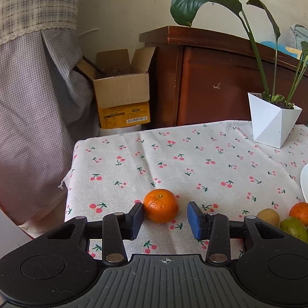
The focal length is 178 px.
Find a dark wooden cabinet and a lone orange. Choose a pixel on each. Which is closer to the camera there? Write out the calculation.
Dark wooden cabinet: at (214, 85), depth ≈ 27.9 cm
Lone orange: at (161, 205), depth ≈ 14.8 cm
Comparison: 14.8 < 27.9
Closer: lone orange
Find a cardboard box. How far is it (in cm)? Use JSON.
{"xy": [121, 92], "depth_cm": 35.9}
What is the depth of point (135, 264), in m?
0.057
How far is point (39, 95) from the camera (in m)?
0.233
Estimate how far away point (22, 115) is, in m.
0.231
